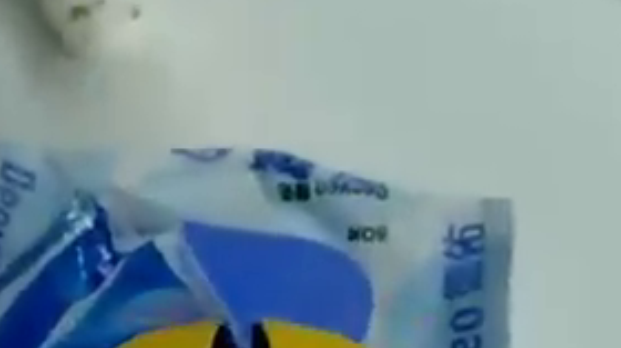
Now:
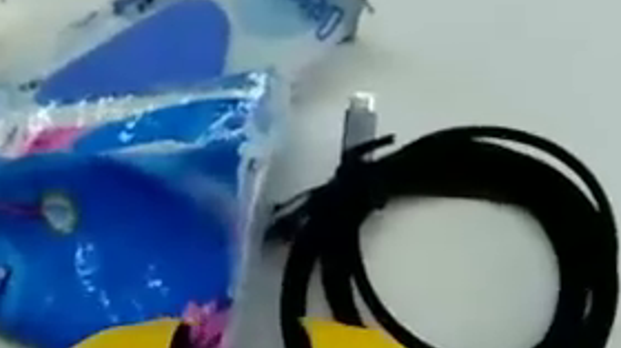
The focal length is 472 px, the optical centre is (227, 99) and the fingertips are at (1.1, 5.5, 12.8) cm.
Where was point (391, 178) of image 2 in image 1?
out of view
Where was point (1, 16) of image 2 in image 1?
[120, 33]
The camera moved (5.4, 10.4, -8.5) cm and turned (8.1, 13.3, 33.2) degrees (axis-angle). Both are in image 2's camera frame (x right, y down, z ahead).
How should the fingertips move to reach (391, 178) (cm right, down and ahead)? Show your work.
Same point in image 1: out of view, so can't triangulate
Estimated depth: about 14.6 cm
Right of the camera: about 5.3 cm
Down from the camera: about 2.6 cm
Offset = (right, down, depth) - fingertips = (5.3, 2.6, 14.6) - (1.1, 5.5, 12.8) = (4.2, -2.9, 1.8) cm
Between the fingers? no
